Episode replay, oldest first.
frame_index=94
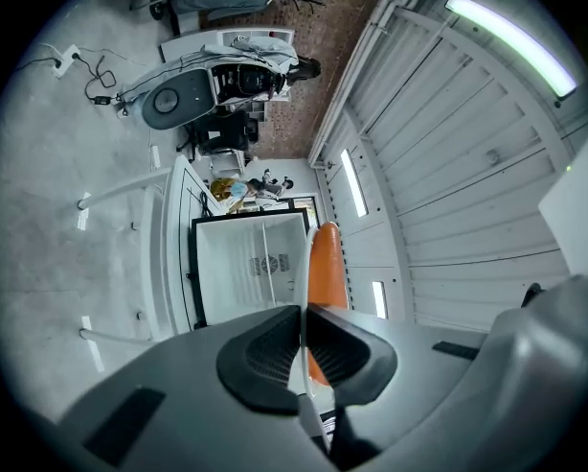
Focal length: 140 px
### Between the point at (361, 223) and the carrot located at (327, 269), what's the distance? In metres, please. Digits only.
2.8

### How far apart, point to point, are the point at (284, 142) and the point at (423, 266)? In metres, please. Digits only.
3.7

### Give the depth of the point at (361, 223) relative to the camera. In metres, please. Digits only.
2.6

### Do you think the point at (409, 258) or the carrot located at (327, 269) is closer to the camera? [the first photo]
carrot located at (327, 269)

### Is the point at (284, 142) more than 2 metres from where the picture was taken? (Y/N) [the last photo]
Y.

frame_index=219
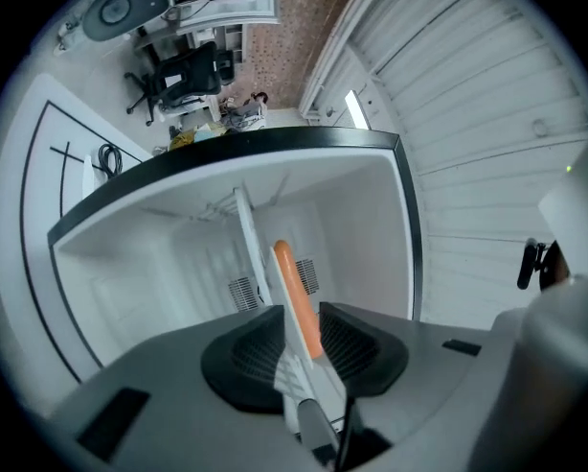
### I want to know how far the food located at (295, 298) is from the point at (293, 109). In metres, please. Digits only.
4.0

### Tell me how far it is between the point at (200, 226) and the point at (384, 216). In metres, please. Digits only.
0.3

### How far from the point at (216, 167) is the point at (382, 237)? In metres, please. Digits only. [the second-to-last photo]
3.7

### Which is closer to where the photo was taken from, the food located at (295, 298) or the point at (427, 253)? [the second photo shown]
food located at (295, 298)

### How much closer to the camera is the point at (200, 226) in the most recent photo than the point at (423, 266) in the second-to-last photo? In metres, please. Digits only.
1.2

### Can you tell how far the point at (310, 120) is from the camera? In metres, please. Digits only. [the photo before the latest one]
2.6

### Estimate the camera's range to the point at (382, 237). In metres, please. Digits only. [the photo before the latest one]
2.1

